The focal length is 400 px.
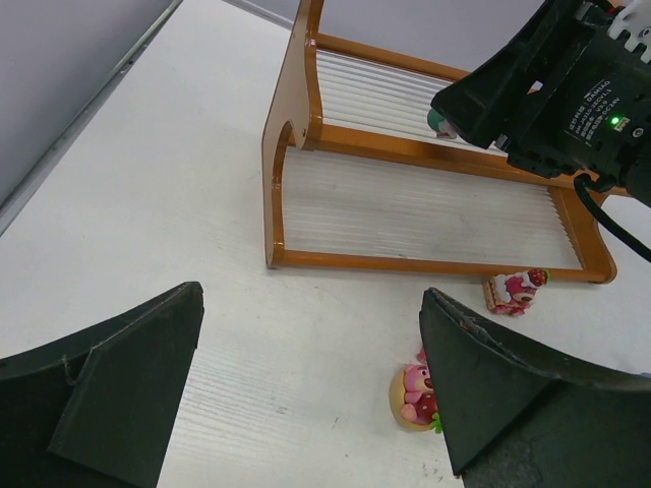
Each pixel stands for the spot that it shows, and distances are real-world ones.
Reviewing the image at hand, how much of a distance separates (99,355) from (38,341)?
312mm

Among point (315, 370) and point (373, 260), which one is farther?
point (373, 260)

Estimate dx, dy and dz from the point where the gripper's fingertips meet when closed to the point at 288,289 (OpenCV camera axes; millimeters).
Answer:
(-32, 26, 270)

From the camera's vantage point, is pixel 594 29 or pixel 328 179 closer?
pixel 594 29

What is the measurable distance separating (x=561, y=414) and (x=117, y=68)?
59.6 centimetres

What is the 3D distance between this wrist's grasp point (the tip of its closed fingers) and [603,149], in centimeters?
18.2

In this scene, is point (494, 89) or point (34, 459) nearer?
point (34, 459)

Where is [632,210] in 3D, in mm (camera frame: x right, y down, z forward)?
(559, -68, 715)

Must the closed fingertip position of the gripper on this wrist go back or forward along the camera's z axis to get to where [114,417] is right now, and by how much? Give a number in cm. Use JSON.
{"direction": "back", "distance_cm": 6.1}

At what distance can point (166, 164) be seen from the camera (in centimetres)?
44.5

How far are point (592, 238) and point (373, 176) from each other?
340 millimetres

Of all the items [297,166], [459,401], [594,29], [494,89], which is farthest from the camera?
[297,166]

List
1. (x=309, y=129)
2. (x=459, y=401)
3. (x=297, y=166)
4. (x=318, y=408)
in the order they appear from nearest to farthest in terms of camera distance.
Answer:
(x=459, y=401), (x=309, y=129), (x=318, y=408), (x=297, y=166)

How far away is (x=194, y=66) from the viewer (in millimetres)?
533

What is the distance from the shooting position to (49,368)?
0.071 meters

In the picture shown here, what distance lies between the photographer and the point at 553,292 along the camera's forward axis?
1.790 feet

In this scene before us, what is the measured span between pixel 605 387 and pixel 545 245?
0.606 meters

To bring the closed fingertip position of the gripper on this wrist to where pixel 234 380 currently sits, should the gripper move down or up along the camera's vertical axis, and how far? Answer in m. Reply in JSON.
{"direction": "down", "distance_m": 0.102}

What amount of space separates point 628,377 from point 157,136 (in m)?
0.485

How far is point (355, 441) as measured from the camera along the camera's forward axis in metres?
0.366

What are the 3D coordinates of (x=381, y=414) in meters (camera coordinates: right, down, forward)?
(0.057, 0.161, 0.387)

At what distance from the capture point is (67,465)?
0.074 meters

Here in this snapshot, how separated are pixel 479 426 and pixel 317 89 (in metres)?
0.286

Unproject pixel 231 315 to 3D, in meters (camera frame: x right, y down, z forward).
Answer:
(-0.089, 0.065, 0.387)

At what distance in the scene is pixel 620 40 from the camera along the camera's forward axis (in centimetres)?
22.0

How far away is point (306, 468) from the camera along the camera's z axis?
1.123ft

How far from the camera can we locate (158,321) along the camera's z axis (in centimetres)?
11.0
